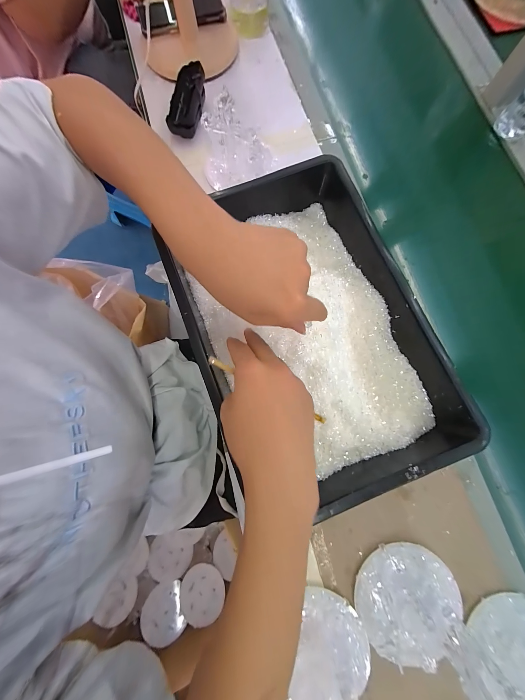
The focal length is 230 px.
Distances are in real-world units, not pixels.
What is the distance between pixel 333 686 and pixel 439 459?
28.3cm

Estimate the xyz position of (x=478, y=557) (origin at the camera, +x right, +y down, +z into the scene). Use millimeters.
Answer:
(289, 277, 311)

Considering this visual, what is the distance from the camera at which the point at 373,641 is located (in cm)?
28.0

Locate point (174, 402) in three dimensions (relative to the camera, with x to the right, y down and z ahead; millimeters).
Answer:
(-157, 94, 414)

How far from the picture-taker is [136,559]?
66.8 centimetres

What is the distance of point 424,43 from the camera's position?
69.8 centimetres

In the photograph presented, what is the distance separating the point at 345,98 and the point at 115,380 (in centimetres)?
125.6

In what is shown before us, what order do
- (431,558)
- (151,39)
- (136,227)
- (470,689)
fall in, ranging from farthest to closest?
(136,227)
(151,39)
(431,558)
(470,689)

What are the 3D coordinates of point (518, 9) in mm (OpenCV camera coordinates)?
(528, -703, 480)

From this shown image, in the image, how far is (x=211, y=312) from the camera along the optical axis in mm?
336

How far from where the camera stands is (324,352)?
0.314 metres

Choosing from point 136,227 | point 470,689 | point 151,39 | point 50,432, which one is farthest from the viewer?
point 136,227

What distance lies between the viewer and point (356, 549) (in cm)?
31.1

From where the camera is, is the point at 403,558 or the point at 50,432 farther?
the point at 403,558

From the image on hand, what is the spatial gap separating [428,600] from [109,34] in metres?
1.422

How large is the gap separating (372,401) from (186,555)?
0.786 metres

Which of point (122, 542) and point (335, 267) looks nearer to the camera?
point (335, 267)

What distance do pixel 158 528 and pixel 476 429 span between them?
52.0 cm

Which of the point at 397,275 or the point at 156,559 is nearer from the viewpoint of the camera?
the point at 397,275

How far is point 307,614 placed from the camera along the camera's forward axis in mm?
286

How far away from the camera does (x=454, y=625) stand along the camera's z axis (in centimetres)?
26.2

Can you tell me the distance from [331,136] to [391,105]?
0.652 meters

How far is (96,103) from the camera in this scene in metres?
0.224
